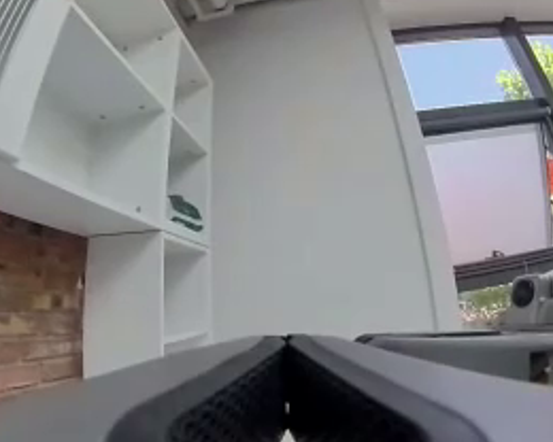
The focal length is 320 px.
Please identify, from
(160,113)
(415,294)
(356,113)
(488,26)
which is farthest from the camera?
(488,26)

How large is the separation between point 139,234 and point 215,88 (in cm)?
111.5

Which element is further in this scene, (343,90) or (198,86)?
(343,90)

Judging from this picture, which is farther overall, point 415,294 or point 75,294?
point 415,294

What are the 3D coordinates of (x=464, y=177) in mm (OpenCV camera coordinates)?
(1040, -219, 1603)

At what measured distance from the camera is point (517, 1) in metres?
1.505

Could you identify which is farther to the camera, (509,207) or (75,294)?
(509,207)

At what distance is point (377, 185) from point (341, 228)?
0.787 feet

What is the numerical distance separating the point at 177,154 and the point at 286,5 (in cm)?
132.5

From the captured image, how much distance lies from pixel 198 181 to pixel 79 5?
68.6 centimetres

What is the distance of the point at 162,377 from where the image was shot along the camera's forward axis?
3.12 inches

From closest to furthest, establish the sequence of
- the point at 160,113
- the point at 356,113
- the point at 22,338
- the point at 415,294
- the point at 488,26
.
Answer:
the point at 22,338, the point at 160,113, the point at 415,294, the point at 356,113, the point at 488,26

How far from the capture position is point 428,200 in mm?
1236

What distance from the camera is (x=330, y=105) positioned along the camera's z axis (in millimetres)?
1446

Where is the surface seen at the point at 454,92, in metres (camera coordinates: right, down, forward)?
(1.086, -0.761, 1.689)

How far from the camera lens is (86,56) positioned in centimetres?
59.0

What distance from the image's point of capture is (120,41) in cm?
91.2

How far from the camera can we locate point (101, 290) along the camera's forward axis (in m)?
0.768

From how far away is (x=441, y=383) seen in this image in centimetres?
6.9

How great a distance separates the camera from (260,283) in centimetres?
128.8

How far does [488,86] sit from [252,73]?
1467mm

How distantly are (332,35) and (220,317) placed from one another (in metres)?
1.541

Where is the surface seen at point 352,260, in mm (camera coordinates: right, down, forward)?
(294, 157, 1242)
